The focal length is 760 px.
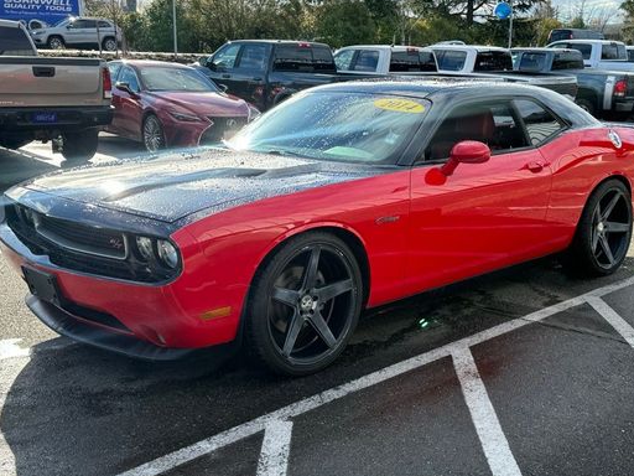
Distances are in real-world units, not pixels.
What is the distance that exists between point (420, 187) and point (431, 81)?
1288 millimetres

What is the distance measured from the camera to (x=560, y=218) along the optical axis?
207 inches

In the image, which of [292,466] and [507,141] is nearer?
[292,466]

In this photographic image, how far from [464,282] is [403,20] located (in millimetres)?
36768

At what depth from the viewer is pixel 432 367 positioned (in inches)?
160

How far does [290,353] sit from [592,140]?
9.92 ft

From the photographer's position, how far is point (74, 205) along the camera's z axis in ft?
12.2

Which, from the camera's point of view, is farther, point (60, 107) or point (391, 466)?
point (60, 107)

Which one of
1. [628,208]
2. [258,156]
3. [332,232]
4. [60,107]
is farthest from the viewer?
[60,107]

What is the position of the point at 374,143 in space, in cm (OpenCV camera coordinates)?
(34, -56, 443)

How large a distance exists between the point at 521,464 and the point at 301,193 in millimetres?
1600

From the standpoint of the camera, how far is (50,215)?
12.3 ft

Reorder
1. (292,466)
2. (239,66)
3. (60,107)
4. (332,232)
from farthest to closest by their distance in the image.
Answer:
(239,66), (60,107), (332,232), (292,466)

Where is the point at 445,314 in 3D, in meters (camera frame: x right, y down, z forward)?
(0.83, 0.50, 4.92)

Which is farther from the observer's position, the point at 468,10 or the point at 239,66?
the point at 468,10

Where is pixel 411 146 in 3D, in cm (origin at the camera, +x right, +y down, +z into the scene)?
(54, -52, 434)

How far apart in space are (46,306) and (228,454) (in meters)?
1.50

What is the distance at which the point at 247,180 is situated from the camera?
12.7 ft

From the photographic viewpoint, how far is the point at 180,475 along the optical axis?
299 centimetres

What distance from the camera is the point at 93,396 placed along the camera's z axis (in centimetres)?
368

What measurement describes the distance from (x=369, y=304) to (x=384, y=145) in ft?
3.08

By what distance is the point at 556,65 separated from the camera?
57.9 ft

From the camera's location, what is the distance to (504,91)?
510 centimetres
